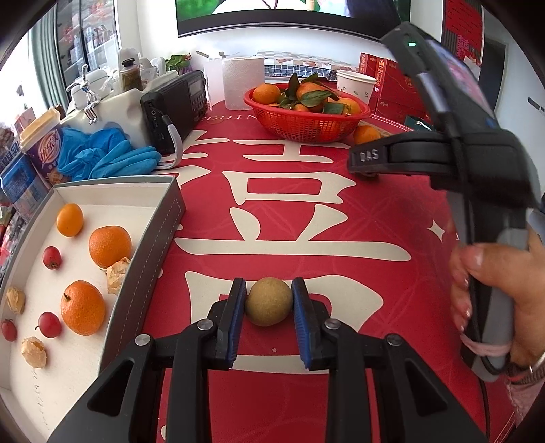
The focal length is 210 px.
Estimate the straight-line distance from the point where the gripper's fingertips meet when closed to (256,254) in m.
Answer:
0.027

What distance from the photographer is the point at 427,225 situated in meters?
0.161

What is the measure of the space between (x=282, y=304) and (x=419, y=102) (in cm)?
155.2

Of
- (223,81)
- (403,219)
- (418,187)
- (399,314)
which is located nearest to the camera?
(399,314)

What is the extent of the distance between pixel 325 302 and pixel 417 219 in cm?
13.1

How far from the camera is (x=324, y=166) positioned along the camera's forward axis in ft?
0.695

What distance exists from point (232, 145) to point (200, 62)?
1.699m

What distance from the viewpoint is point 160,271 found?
137 millimetres

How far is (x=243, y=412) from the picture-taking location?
82mm

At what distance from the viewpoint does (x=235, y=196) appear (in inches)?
7.20

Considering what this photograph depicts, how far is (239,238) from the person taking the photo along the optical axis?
0.509ft

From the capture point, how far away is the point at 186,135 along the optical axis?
0.851 feet

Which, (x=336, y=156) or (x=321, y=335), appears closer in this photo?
(x=321, y=335)

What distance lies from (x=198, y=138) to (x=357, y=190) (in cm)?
21.9

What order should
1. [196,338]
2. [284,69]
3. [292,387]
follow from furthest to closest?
[284,69] > [292,387] > [196,338]

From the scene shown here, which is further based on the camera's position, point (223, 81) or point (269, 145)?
point (223, 81)

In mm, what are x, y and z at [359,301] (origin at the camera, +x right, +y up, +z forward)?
(60, -45, 122)

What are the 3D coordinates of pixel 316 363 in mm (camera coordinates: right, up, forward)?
(18, -47, 63)

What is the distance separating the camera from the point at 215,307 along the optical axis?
0.096 m

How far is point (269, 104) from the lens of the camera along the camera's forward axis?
0.238 metres

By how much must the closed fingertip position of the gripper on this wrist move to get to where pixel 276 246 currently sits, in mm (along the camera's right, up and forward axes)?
(7, 25, 20)

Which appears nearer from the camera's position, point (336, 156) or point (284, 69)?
point (336, 156)

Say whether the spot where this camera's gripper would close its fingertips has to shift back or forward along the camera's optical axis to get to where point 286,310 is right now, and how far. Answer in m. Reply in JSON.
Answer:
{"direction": "back", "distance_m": 0.025}

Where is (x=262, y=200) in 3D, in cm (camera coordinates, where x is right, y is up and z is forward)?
(-0.4, 2.8, 17.9)

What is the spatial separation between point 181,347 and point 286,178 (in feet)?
0.564

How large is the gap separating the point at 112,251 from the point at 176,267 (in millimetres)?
50

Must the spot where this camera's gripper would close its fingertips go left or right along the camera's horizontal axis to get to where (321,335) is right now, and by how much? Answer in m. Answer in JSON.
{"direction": "right", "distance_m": 0.022}
